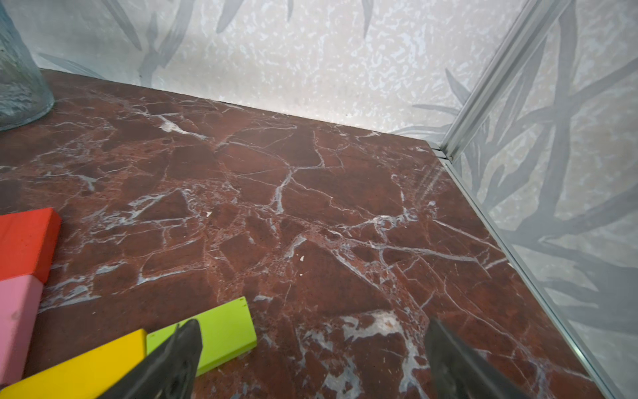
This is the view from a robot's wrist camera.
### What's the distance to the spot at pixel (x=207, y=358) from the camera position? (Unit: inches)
5.4in

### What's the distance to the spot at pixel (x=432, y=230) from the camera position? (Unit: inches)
10.8in

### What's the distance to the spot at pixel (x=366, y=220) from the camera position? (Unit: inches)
10.4in

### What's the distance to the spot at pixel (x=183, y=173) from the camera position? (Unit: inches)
10.1in

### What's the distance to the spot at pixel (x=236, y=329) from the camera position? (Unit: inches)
5.9in

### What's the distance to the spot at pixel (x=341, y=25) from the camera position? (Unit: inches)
14.4in

